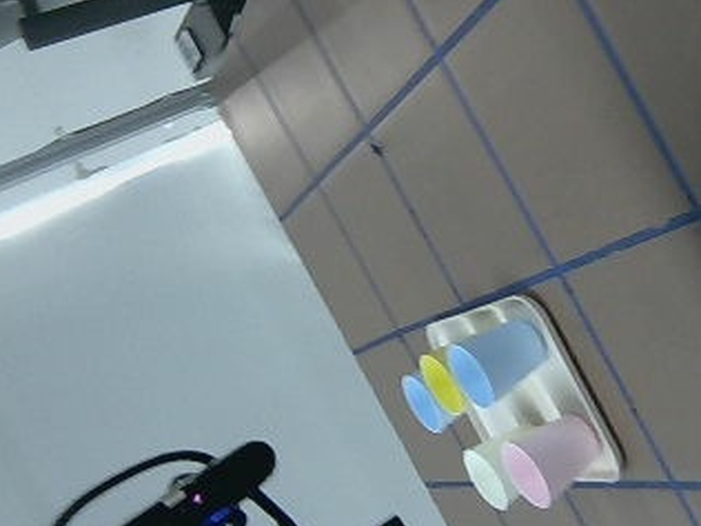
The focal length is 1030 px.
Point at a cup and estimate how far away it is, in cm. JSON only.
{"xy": [549, 458], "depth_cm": 105.2}
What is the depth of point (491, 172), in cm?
101.9
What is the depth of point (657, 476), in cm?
101.9
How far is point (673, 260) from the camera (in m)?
0.844
